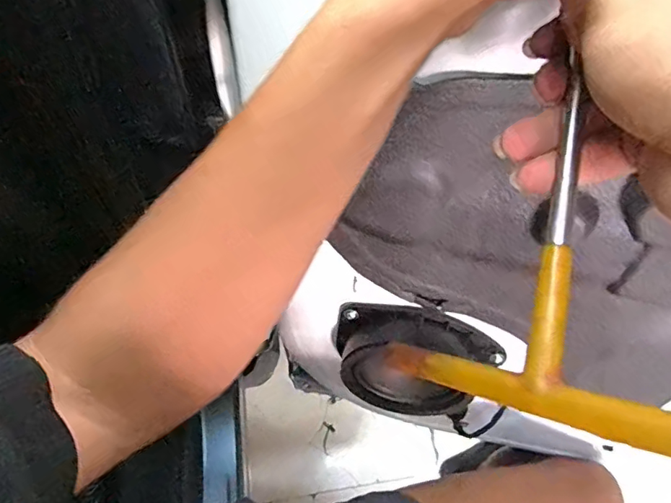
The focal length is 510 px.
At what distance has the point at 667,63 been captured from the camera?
138mm

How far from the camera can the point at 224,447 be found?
25.38 inches

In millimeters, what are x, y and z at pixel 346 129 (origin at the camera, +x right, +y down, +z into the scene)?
(4, -46, 191)

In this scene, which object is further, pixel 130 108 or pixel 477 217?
pixel 130 108

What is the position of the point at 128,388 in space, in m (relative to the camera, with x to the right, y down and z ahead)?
(-0.095, 0.062, 0.231)

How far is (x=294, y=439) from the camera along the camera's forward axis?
1.123m

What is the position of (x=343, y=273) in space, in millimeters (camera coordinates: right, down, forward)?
(8, 22, 496)

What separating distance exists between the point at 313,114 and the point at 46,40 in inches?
10.69

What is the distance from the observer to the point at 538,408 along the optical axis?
0.194 m

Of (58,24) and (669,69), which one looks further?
(58,24)

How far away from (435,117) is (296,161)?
0.147m

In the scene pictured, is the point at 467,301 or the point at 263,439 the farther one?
the point at 263,439

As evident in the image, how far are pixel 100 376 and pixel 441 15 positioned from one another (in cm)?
20.4

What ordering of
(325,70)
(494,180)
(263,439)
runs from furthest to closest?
(263,439), (494,180), (325,70)

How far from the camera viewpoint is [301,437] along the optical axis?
3.682 ft

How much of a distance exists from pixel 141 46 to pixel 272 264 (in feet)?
0.914

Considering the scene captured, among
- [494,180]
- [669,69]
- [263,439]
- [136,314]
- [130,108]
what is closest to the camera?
[669,69]

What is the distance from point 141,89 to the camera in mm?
411

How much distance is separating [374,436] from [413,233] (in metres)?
0.848

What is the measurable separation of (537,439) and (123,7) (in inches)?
25.62

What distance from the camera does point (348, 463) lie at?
109.5 cm

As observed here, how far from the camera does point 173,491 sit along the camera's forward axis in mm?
621

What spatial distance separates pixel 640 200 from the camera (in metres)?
0.329
